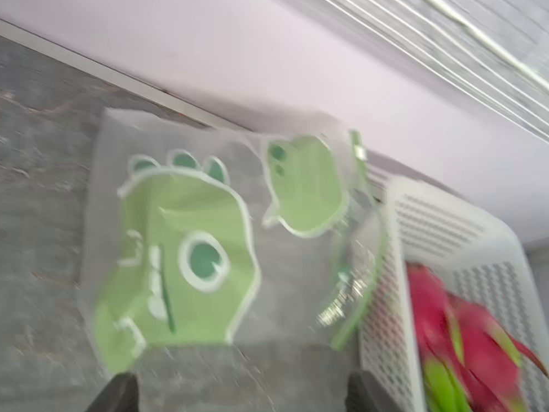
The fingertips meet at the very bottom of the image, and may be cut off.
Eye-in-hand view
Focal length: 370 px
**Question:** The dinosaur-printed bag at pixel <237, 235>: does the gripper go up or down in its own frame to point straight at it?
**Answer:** Down.

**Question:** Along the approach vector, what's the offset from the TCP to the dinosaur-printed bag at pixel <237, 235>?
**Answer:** About 20.2 centimeters.

